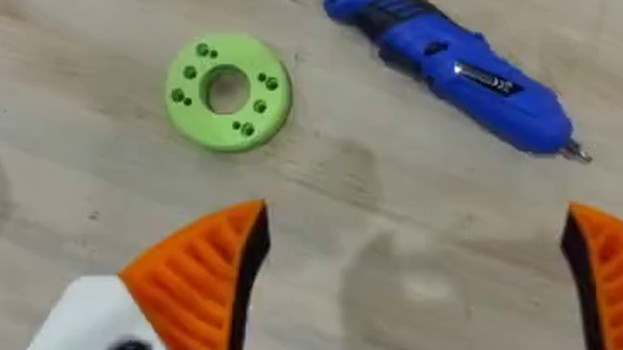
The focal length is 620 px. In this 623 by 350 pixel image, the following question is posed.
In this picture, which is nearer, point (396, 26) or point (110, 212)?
point (396, 26)

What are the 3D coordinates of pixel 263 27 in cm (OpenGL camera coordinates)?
(-3.5, 11.3, -48.5)

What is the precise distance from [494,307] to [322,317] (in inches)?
4.98

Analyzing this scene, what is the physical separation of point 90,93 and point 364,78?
208mm

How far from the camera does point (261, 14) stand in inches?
19.17

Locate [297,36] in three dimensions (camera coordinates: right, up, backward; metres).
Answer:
(-0.010, 0.107, -0.481)

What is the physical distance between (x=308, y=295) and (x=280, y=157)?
10.5 cm

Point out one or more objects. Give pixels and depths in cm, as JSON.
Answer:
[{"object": "screwdriver", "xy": [448, 61], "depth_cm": 42.4}]

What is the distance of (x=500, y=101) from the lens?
0.41 metres

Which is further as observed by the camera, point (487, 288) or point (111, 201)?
point (111, 201)

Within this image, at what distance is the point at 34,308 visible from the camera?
48.2cm

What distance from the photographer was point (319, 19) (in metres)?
0.48

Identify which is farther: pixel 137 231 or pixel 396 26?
pixel 137 231

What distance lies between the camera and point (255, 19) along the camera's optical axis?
0.49 m

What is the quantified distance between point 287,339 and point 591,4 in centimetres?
34.5

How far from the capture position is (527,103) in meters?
0.41

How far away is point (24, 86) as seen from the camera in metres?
0.50

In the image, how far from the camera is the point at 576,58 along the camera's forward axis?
452 millimetres
